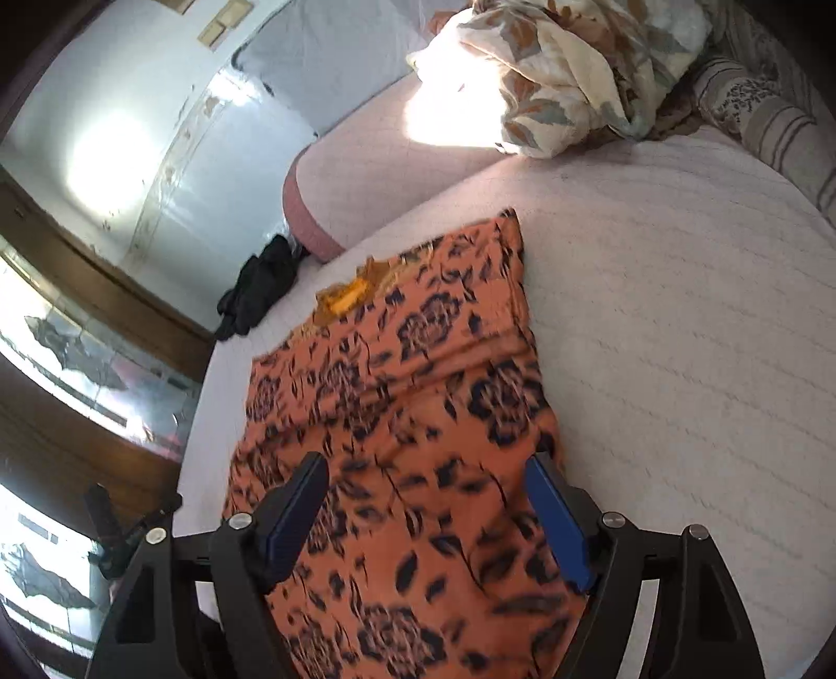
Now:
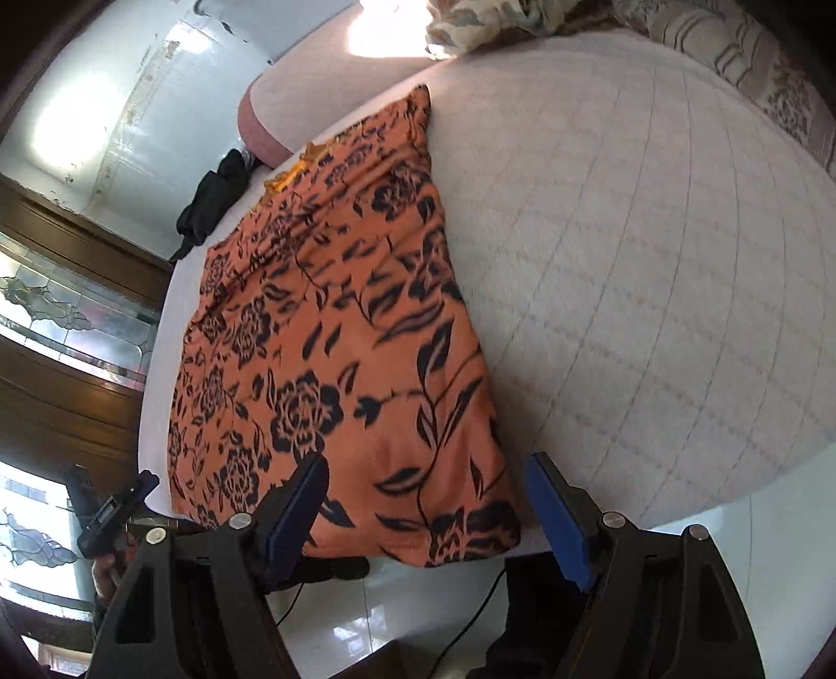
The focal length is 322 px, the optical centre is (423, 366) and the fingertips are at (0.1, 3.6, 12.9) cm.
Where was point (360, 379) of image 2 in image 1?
[468, 637]
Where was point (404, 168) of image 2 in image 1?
[513, 372]
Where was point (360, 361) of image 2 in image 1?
[468, 621]
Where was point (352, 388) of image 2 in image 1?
[458, 641]
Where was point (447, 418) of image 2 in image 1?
out of view
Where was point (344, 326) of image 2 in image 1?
[449, 579]
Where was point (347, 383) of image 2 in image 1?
[453, 634]
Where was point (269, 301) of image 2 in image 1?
[343, 495]
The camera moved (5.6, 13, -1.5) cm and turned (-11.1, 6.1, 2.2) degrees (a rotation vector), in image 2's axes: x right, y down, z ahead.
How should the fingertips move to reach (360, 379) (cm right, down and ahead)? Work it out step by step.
Match in image 1: (468, 637)
Lens distortion: too large to triangulate
Estimated depth ≈ 19.6 cm
Right of the camera = (x - centre x) · depth / focal length = (360 - 423) · 19.6 / 322 = -3.8 cm
Down from the camera = (y - centre y) · depth / focal length = (379 - 366) · 19.6 / 322 = 0.8 cm
From the fingertips = (right, down, depth) - fingertips = (-3.8, 0.8, 19.6) - (0.1, 3.6, 12.9) = (-3.9, -2.8, 6.7) cm
Between the fingers? no
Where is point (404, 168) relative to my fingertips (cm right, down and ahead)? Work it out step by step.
Match in image 1: (513, 372)
Lens distortion: too large to triangulate
Estimated depth ≈ 23.9 cm
Right of the camera ≈ -1.6 cm
Down from the camera ≈ -17.1 cm
From the fingertips = (right, down, depth) - fingertips = (-1.6, -17.1, 23.9) - (0.1, 3.6, 12.9) = (-1.7, -20.7, 11.0) cm
Between the fingers? no
